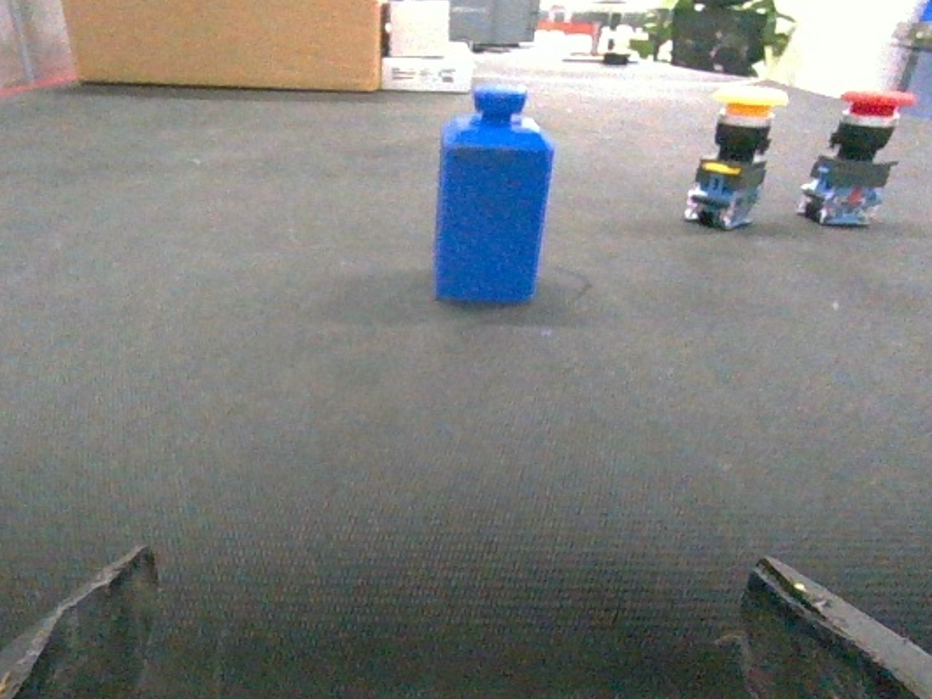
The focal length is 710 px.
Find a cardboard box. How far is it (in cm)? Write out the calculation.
Position in the image: (403, 72)
Edges: (382, 67), (473, 67)
Apparent size = 473 - 382 = 91 px
Real size ~ 14.2 cm
Depth = focal length * real size / apparent size = 710 * 14.2 / 91 = 110.8 cm
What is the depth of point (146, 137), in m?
0.69
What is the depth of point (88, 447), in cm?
22.6
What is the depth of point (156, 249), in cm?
39.0
